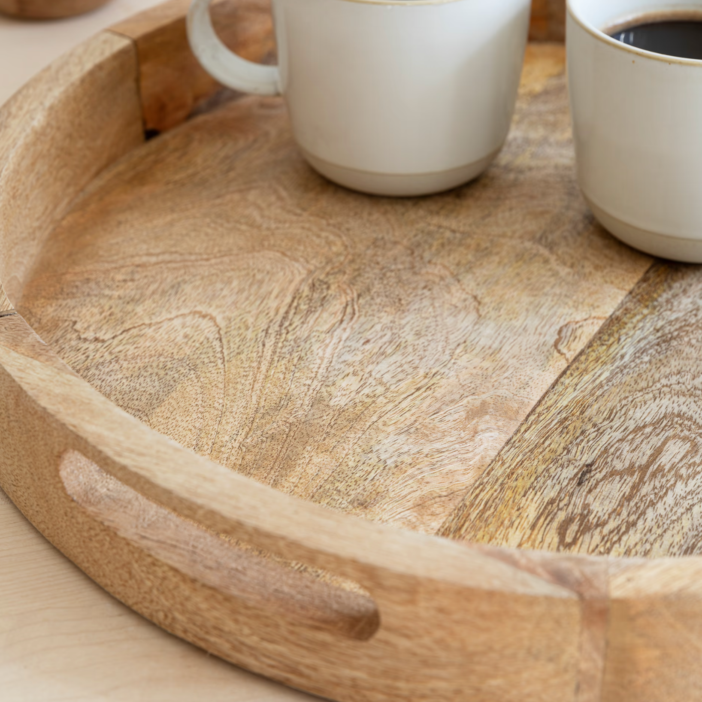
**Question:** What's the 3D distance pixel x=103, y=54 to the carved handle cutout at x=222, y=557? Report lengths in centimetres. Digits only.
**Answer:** 23.0

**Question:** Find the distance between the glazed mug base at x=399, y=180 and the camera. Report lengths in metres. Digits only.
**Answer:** 0.532

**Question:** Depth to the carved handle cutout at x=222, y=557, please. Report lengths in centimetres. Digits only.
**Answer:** 40.6

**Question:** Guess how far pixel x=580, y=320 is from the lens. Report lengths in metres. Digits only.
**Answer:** 0.492

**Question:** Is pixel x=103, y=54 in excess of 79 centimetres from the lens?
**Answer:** No

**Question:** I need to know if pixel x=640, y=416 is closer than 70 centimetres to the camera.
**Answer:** Yes

